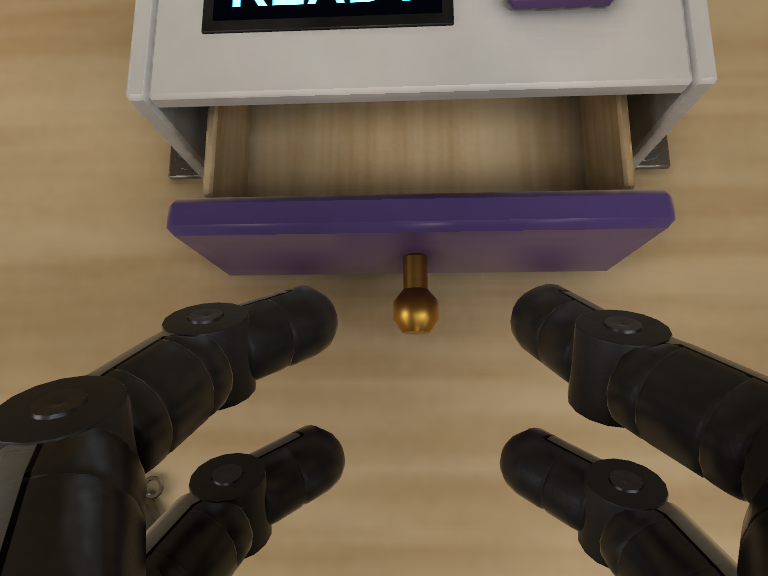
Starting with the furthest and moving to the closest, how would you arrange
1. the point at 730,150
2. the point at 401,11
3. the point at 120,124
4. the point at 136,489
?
the point at 120,124, the point at 730,150, the point at 401,11, the point at 136,489

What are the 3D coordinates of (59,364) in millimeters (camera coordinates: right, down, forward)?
(-154, 36, 269)

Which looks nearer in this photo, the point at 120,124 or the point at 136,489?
the point at 136,489

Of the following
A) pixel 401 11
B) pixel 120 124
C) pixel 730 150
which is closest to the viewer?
pixel 401 11

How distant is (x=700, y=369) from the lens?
85 mm

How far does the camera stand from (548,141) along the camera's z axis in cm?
25.6

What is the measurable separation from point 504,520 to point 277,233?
15.7 centimetres

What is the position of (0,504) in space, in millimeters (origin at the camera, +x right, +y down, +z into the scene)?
(-40, 23, 59)

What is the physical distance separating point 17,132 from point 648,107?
1.000ft

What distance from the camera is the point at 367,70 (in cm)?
19.2

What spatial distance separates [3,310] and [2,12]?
16.8 centimetres

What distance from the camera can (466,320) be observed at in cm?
26.3

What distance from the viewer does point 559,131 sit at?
0.257 metres

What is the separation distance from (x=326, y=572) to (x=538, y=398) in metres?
0.120

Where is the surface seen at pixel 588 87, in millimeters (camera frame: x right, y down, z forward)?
(68, -67, 188)

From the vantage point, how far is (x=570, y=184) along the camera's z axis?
9.89 inches

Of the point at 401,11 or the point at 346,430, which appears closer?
the point at 401,11

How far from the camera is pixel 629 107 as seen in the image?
0.241 meters

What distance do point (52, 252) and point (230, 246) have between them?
12.7 cm

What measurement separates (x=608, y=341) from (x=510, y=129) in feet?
0.600

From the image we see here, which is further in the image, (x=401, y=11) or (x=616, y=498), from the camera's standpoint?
(x=401, y=11)

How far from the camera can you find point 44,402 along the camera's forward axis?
78 millimetres

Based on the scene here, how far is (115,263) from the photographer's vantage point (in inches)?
10.95
